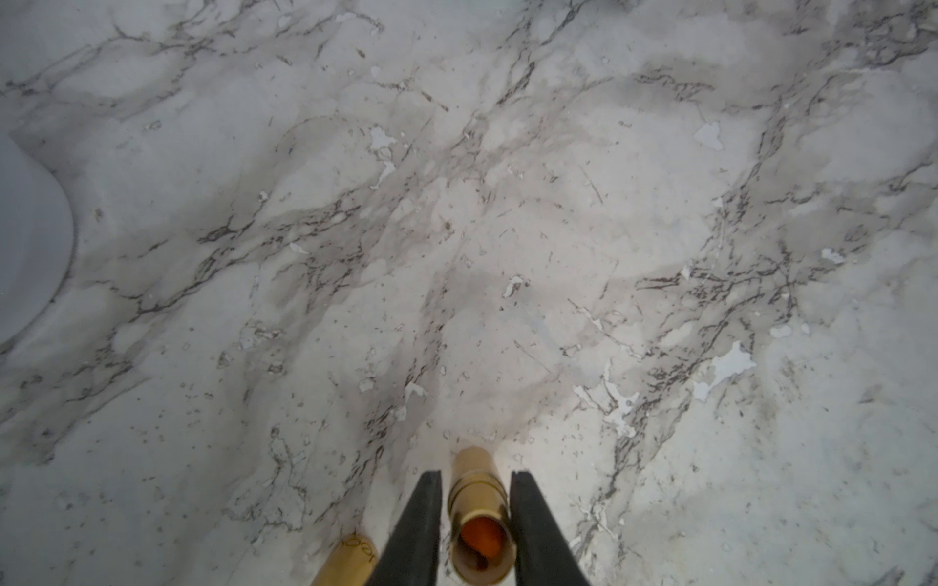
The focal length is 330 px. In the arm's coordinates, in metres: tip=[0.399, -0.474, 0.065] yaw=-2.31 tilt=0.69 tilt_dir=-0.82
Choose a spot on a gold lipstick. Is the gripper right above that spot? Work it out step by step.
Gold lipstick: pixel (479, 512)
Spot straight below the gripper: (473, 484)
Offset right in the image ≈ 0.001 m
Offset up in the image ≈ -0.002 m
Image right, in the arm's axes = (cos(yaw), sin(yaw)) = (cos(-2.31), sin(-2.31)) = (-0.674, -0.739)
Image up, in the arm's axes = (-sin(yaw), cos(yaw)) = (0.739, -0.674)
Move = offset right · image right + offset up · image up = 0.001 · (-0.674, -0.739) + (-0.002) · (0.739, -0.674) = (-0.002, 0.001) m
Goal = tip + move = (0.399, -0.474) + (-0.002, 0.001) = (0.397, -0.473) m
Distance to move = √((-0.002)² + 0.001²) = 0.002 m
Lined up (within 0.02 m)? 0.002 < 0.02, so yes
